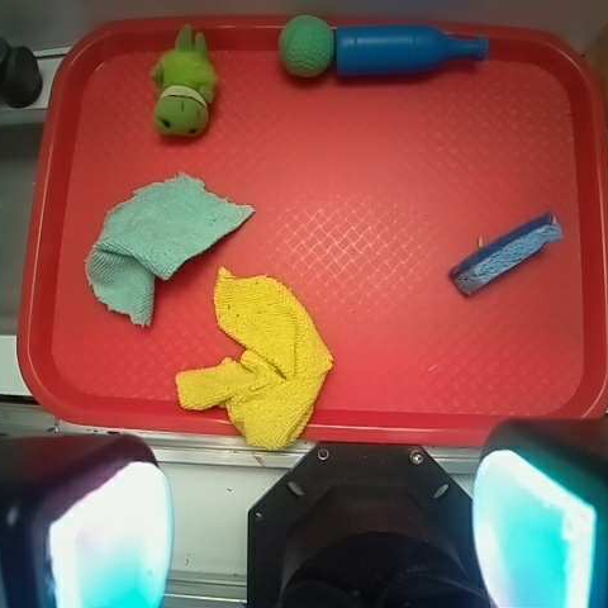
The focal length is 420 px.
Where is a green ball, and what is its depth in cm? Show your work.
Position in the image: (305, 47)
Opposite edges: (279, 46), (333, 46)
Apparent size = 333 − 279 = 54 px
Actual size ≈ 3.8 cm
Distance = focal length × actual size ÷ apparent size = 420 × 3.8 ÷ 54 = 29.6 cm
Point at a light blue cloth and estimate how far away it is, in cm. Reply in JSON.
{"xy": [148, 240], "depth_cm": 26.6}
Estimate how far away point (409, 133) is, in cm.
29.4
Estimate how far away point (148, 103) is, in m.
0.305
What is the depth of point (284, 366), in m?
0.253
